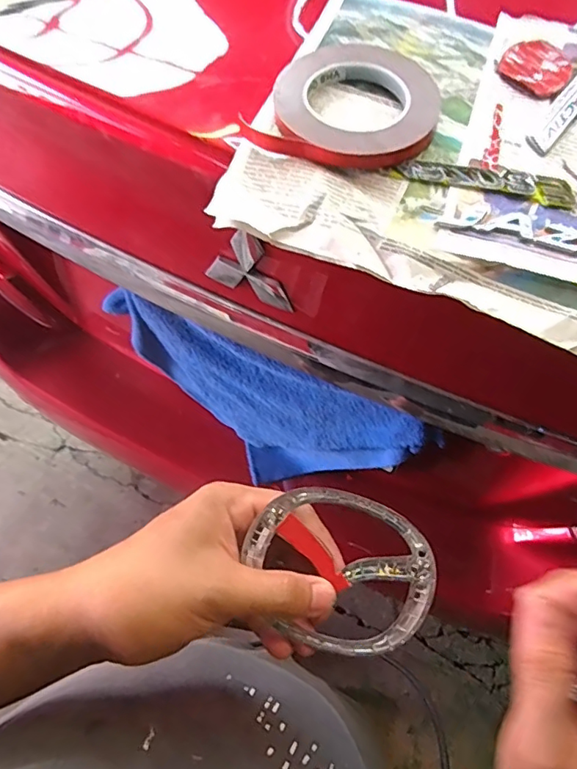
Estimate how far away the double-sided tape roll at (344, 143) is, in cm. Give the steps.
Opposite edges: (241, 119), (439, 119)
Real size ~ 15.3 cm
Apparent size = 439 - 241 = 198 px
Focal length ~ 530 px
Depth = focal length * real size / apparent size = 530 * 15.3 / 198 = 41.0 cm
